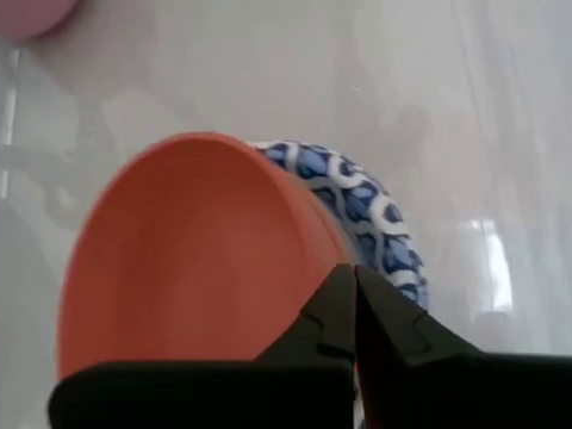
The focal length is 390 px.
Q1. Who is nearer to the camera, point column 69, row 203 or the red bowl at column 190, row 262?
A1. the red bowl at column 190, row 262

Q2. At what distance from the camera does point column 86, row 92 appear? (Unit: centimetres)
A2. around 37.8 cm

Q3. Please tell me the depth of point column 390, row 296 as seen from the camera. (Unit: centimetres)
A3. around 8.0 cm

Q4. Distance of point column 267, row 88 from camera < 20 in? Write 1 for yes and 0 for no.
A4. 1

